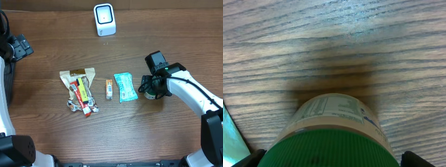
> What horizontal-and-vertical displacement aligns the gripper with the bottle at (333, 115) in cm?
Left: 0.1 cm, up: 2.7 cm.
